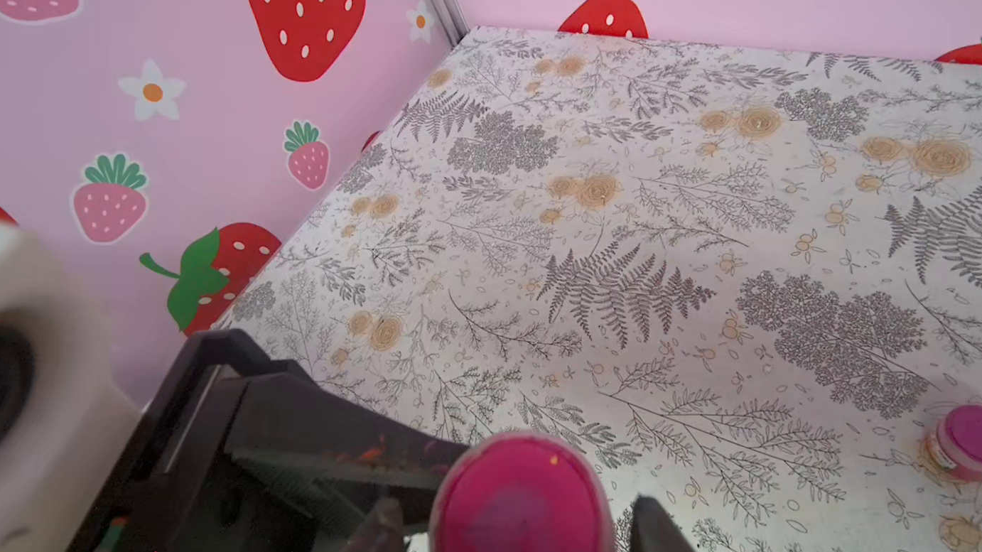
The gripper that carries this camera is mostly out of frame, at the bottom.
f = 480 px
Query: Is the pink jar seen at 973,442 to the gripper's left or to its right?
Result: Right, that's it.
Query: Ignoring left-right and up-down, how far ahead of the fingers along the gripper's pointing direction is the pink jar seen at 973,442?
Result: Estimated 0.138 m.
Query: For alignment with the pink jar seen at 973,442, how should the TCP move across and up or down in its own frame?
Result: Move 0.260 m to the right and 0.120 m down.
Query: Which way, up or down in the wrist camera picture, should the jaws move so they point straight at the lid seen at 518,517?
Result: Should be up.
